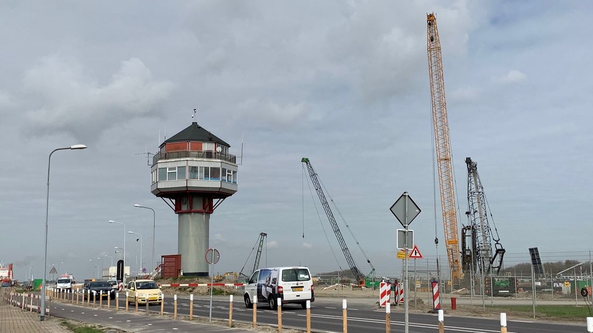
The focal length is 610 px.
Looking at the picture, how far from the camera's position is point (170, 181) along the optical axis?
6372 centimetres

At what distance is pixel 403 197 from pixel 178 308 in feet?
76.8

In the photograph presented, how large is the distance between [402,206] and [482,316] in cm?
1532

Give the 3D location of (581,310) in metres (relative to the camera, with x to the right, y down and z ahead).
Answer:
(13.68, 6.92, 29.34)

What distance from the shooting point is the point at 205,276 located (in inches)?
2559

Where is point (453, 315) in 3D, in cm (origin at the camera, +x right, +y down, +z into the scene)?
(695, 662, 2714)

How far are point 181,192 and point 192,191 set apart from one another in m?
1.70

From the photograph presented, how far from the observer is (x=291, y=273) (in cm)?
2875

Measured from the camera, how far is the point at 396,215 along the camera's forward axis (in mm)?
13891

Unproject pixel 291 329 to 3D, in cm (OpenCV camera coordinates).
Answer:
(-16, 518, 1941)

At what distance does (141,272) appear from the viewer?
215 feet

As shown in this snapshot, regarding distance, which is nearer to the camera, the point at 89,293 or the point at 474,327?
the point at 474,327

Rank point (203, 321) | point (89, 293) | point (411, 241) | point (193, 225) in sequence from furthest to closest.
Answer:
1. point (193, 225)
2. point (89, 293)
3. point (203, 321)
4. point (411, 241)

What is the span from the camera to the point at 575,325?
2244 cm

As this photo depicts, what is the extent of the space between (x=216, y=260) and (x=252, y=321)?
279 cm

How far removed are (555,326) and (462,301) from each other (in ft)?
65.5

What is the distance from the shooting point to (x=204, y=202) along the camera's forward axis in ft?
213

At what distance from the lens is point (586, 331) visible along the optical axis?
782 inches

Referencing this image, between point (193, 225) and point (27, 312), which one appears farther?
point (193, 225)

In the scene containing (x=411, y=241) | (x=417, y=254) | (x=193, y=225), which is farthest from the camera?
(x=193, y=225)

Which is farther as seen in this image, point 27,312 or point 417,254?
point 27,312

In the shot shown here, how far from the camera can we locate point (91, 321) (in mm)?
25500

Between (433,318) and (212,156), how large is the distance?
141ft
